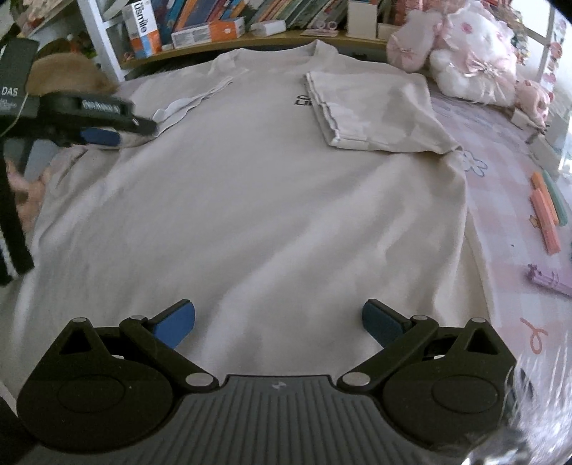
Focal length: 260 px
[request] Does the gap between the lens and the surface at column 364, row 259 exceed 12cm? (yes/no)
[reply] Yes
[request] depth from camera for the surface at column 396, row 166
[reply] 8.6in
